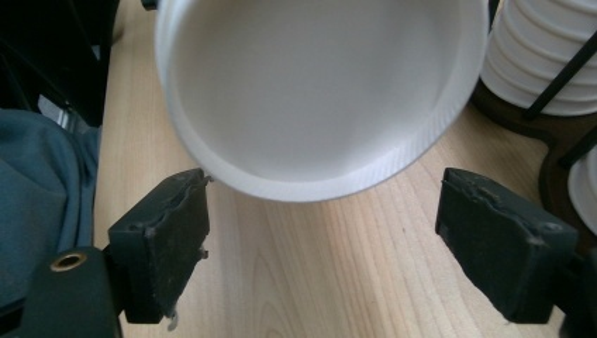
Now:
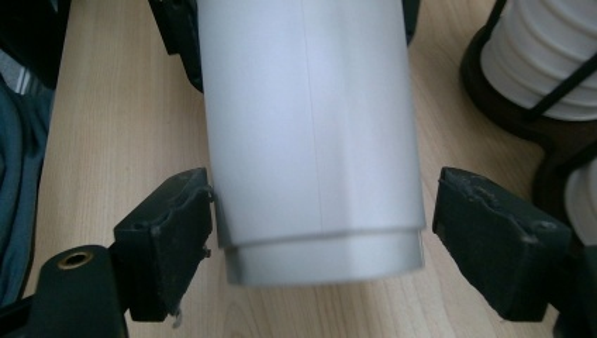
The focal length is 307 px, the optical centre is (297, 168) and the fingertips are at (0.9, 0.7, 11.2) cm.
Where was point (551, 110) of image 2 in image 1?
[548, 107]
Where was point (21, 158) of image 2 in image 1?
[79, 188]
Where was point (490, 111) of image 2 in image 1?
[491, 114]
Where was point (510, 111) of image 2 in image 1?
[510, 112]
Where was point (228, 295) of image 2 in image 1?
[262, 295]
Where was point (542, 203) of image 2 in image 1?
[548, 194]
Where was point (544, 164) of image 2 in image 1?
[547, 158]
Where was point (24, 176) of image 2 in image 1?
[82, 203]
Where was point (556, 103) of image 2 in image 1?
[552, 100]
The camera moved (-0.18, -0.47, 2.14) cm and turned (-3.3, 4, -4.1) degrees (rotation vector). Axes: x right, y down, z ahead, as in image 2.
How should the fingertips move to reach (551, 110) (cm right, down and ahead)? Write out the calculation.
In image 1: (548, 107)
Lens distortion: small
Without the rotation = (548, 107) rotated by (3.3, -4, 4.1) degrees = (521, 109)
Parallax in x = 521 - 551 = -30 px
Pixels from centre = 521 - 297 = 224 px
Depth = (focal length * move right - pixels from centre * move ahead) / parallax = (307 * (-0.18) - 224 * 2.14) / (-30) = (-55.26 - 479.36) / (-30) = -534.62 / (-30) = 17.8 cm
Right of the camera ~ 14.9 cm
Down from the camera ~ -3.4 cm
From the fingertips = (right, down, depth) - fingertips = (14.9, -3.4, 17.8) - (0.9, 0.7, 11.2) = (14.0, -4.1, 6.6) cm
Between the fingers? no
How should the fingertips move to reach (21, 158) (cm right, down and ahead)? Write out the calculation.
In image 1: (79, 188)
Lens distortion: small
Without the rotation = (79, 188) rotated by (3.3, -4, 4.1) degrees = (45, 154)
Parallax in x = 45 - 21 = 24 px
Pixels from centre = 45 - 297 = -252 px
Depth = (focal length * move right - pixels from centre * move ahead) / parallax = (307 * (-0.18) - (-252) * 2.14) / 24 = (-55.26 - (-539.28)) / 24 = 484.02 / 24 = 20.2 cm
Right of the camera ~ -18.4 cm
Down from the camera ~ -0.7 cm
From the fingertips = (right, down, depth) - fingertips = (-18.4, -0.7, 20.2) - (0.9, 0.7, 11.2) = (-19.3, -1.4, 9.0) cm
Between the fingers? no
